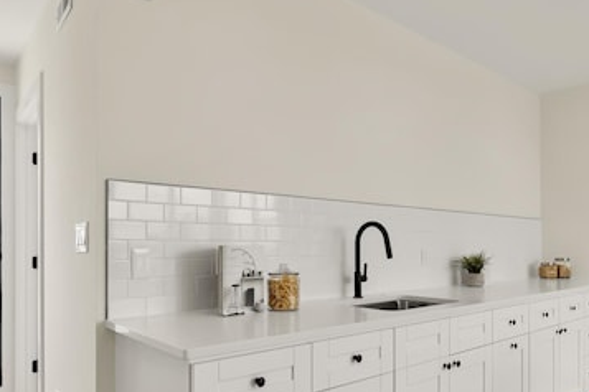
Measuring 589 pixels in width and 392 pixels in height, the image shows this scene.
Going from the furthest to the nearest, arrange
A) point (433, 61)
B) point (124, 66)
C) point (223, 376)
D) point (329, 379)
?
point (433, 61), point (124, 66), point (329, 379), point (223, 376)

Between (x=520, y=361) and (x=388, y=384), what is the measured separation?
1.21 metres

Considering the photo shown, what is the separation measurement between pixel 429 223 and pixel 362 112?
938 millimetres

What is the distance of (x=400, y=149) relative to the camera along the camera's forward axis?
3.05 metres

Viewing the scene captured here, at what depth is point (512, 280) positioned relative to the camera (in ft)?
12.8

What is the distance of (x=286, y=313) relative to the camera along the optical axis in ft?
6.40

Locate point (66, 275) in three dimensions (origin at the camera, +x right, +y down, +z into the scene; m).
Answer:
(-1.04, 0.37, 2.04)

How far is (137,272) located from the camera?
1798mm

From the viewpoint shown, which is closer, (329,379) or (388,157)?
(329,379)

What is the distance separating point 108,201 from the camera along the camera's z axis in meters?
1.75

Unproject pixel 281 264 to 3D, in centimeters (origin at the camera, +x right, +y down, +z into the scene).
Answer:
(-7, 34, 226)

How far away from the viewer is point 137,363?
152 cm

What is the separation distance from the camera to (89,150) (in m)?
1.82

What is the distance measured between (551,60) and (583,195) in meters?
1.24

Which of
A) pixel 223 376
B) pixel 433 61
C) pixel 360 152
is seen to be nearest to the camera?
pixel 223 376

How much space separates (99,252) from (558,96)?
427 cm

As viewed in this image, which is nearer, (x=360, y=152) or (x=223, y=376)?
(x=223, y=376)

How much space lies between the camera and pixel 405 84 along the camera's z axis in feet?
10.3

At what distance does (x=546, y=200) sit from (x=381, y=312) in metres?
3.14

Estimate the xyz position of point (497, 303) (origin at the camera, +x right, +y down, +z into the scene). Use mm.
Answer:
(1040, 565, 2392)

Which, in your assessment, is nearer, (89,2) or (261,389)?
(261,389)

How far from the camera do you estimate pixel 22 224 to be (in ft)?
10.2

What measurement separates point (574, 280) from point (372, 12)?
8.60ft
